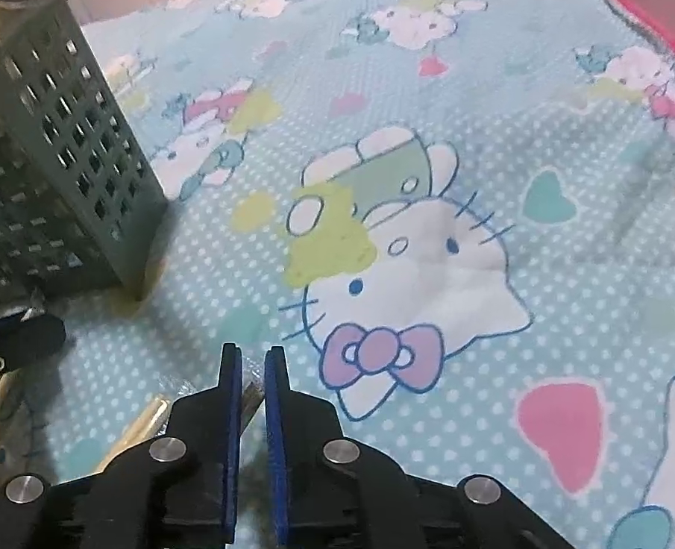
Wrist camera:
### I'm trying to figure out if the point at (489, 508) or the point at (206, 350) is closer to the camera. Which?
the point at (489, 508)

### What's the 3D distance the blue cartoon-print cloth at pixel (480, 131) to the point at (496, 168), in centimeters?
2.6 cm

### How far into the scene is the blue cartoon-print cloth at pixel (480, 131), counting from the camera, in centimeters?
20.0 cm

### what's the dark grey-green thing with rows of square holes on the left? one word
Basket

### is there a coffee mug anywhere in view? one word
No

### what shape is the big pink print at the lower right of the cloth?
It is heart-shaped.

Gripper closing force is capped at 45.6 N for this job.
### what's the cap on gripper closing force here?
The gripper closing force is capped at 45.6 N.

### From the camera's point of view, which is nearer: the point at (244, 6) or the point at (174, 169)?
the point at (174, 169)

